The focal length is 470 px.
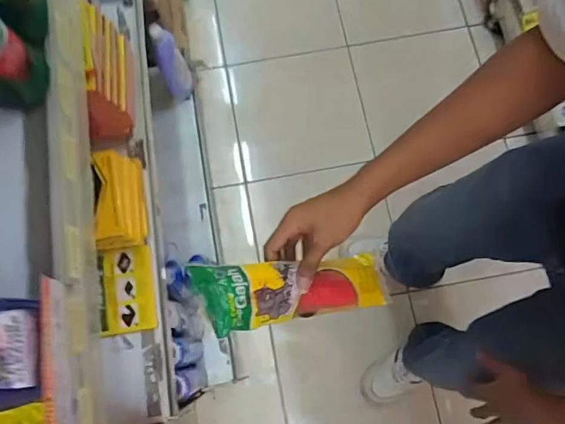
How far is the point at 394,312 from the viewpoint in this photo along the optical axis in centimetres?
127.1

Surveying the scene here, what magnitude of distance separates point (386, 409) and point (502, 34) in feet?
3.855

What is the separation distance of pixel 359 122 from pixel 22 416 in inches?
43.59

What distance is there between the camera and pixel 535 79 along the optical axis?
424mm

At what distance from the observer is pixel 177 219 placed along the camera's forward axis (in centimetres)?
124.7

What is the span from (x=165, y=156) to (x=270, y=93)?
0.335 metres

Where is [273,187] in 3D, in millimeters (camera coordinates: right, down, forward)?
(-27, -73, 1403)

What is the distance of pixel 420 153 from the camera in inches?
18.86

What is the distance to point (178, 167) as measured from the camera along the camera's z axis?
1294 mm

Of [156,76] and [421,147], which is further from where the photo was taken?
[156,76]

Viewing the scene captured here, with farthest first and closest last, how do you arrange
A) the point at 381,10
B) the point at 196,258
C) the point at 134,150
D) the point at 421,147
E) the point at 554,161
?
the point at 381,10 > the point at 196,258 > the point at 134,150 > the point at 554,161 > the point at 421,147

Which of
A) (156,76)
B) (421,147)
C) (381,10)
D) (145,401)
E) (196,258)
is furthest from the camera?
(381,10)

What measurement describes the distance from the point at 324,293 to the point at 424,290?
0.800 m

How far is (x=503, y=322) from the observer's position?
751 mm

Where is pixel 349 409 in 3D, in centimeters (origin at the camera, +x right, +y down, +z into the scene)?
(17.9, 52.9, 125.6)

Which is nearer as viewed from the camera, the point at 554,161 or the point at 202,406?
the point at 554,161

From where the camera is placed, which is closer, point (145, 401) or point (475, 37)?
point (145, 401)

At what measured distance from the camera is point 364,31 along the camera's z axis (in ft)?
4.857

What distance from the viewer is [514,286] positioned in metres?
1.229

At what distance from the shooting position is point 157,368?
0.778 meters

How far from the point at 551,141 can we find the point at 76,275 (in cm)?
59.3

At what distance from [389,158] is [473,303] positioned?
89.4 cm

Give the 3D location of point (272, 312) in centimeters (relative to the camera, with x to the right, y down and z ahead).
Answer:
(-1.1, 10.7, 50.1)
